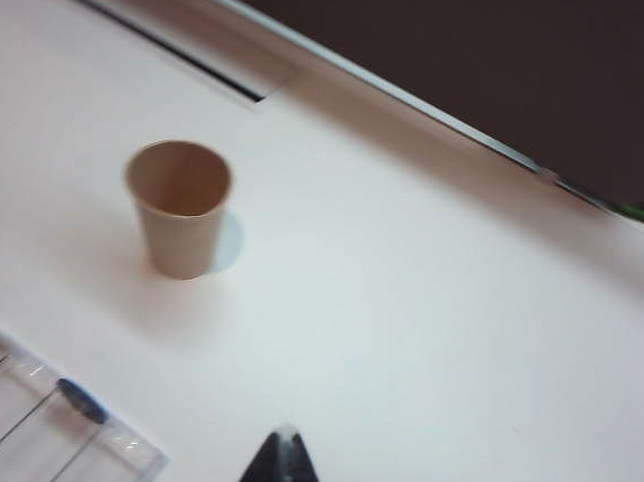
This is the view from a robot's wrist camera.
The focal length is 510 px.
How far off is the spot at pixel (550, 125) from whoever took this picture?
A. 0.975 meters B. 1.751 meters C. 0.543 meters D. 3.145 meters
C. 0.543 meters
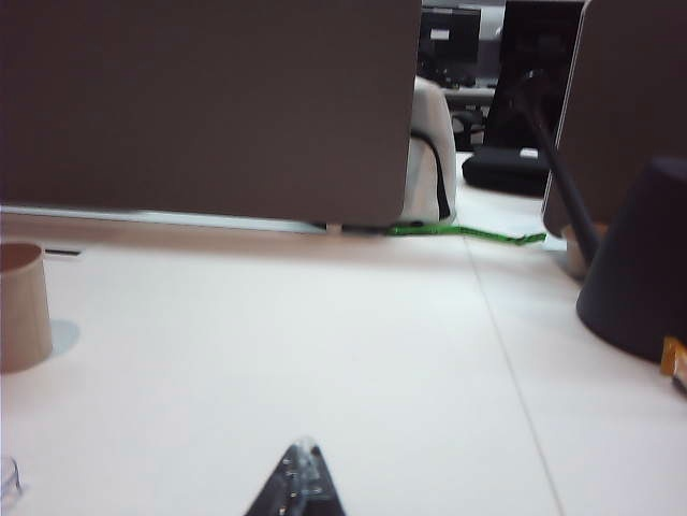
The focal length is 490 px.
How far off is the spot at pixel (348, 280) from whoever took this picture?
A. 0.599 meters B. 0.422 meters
A. 0.599 meters
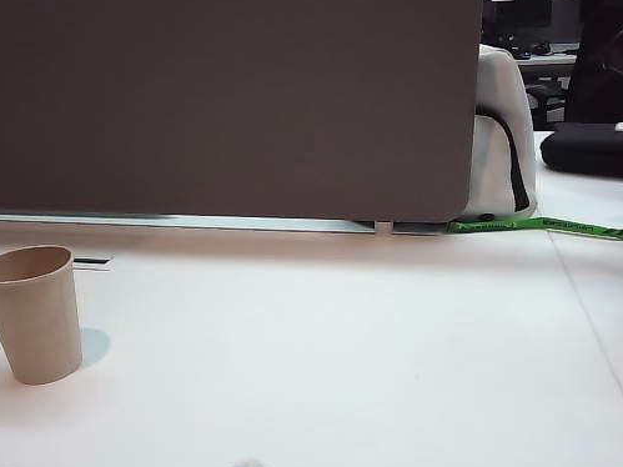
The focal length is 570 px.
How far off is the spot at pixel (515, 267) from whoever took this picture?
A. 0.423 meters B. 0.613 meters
B. 0.613 meters
